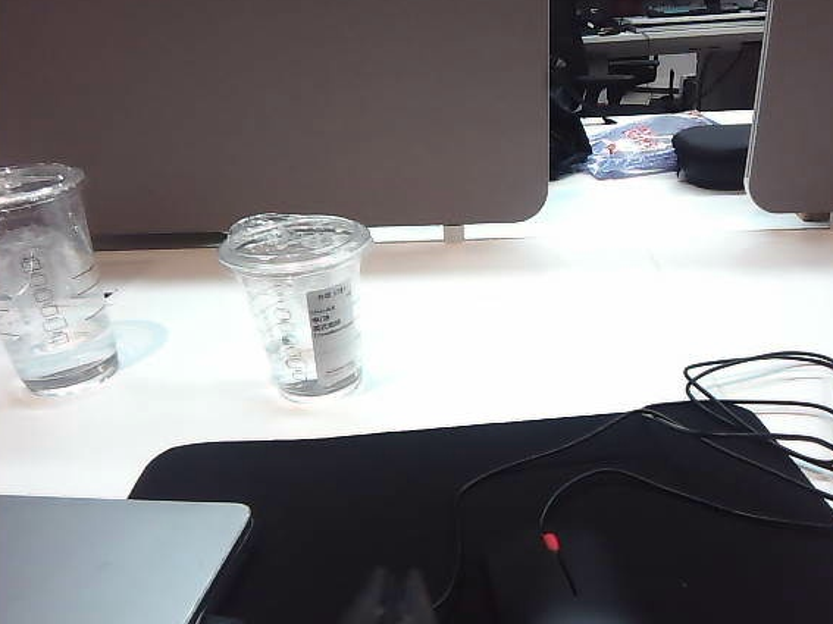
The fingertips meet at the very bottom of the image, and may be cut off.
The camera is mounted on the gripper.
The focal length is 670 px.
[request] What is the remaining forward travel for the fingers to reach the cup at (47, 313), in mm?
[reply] 323 millimetres.
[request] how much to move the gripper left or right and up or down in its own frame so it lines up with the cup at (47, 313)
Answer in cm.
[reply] Left 27 centimetres, down 14 centimetres.
